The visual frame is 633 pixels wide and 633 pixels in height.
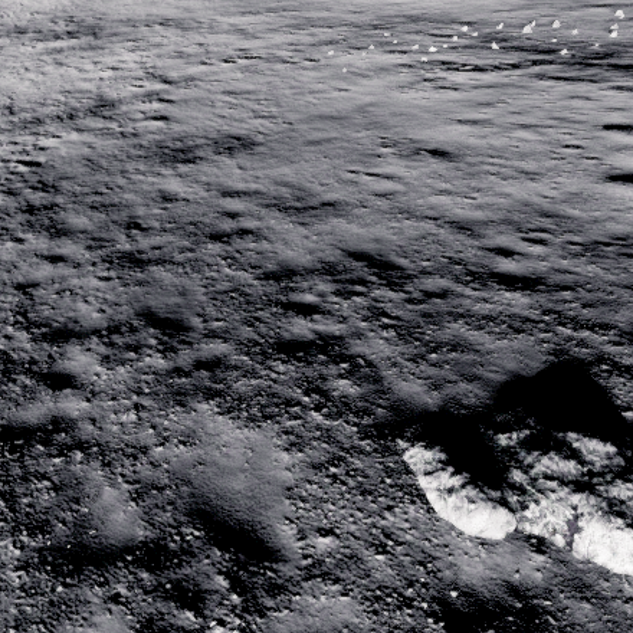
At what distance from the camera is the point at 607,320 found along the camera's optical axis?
7661 millimetres

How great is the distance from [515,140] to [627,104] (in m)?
4.15

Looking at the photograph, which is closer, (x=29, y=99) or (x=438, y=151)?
(x=438, y=151)

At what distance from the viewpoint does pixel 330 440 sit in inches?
227

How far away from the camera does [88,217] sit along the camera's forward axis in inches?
438

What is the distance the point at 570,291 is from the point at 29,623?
8.85 m

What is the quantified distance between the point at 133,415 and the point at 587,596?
17.8ft

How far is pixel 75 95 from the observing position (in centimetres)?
1984

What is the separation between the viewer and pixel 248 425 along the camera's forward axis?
5.95m

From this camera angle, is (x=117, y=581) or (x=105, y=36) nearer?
(x=117, y=581)

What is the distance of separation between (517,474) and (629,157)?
10.6 metres

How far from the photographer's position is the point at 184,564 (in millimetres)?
4525

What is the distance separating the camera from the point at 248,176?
12.7 m

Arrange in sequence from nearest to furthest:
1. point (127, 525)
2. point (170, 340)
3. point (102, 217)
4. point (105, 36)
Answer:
point (127, 525), point (170, 340), point (102, 217), point (105, 36)

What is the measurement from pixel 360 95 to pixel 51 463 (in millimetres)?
16154

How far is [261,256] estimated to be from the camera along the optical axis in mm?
9405

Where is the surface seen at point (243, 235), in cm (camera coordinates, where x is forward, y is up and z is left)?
(1014, 176, 166)

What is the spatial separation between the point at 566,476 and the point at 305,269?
5.45 metres

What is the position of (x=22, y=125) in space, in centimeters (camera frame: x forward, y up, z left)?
(1742, 753, 1173)

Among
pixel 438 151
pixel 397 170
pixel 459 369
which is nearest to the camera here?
pixel 459 369

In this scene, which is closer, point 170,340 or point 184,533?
point 184,533

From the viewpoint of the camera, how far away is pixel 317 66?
20.5m

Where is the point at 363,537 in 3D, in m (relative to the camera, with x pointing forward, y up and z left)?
(4.78, -2.32, -0.46)
